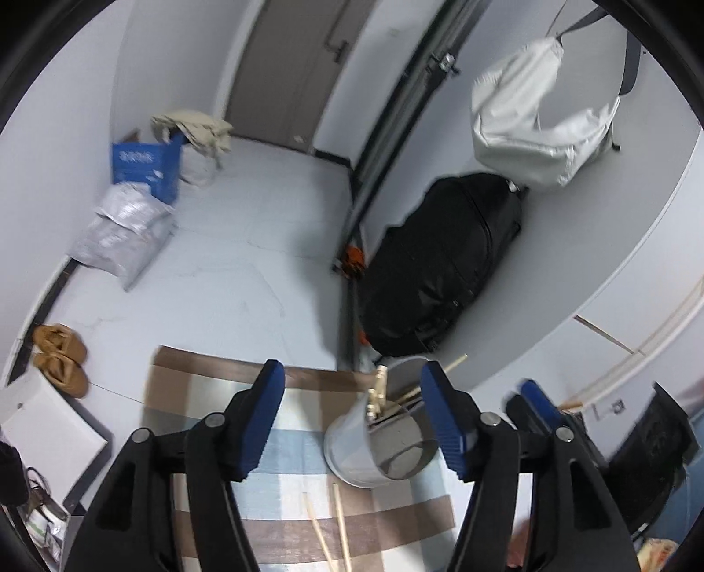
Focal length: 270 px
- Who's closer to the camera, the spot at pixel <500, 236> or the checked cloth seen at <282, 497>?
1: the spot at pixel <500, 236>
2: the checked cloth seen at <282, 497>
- 2
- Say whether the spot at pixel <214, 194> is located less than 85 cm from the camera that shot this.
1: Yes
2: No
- 2
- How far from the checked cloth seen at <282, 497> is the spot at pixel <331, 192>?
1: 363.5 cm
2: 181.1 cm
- 2
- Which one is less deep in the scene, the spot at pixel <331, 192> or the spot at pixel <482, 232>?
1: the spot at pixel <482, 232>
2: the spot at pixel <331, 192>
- 1
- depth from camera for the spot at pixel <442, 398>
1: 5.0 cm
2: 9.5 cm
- 2
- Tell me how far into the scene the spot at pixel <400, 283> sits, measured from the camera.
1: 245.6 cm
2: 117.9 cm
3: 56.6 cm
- 3
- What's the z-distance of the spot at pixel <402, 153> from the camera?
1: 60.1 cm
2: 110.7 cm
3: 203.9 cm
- 2
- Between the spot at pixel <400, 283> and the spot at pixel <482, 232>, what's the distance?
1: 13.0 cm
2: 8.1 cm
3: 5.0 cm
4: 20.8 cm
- 4
